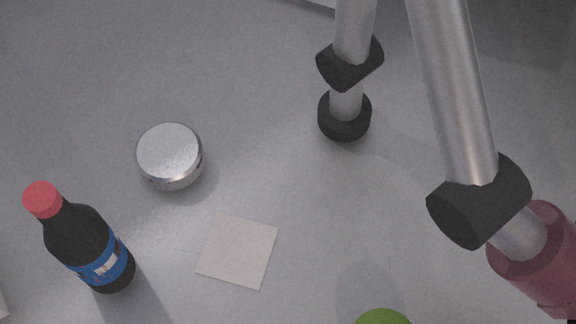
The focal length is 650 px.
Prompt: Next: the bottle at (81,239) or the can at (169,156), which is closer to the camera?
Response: That's the bottle.

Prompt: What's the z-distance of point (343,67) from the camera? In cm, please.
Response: Close to 70.5 centimeters.

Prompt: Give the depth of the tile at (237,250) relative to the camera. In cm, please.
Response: Depth: 79.0 centimeters.

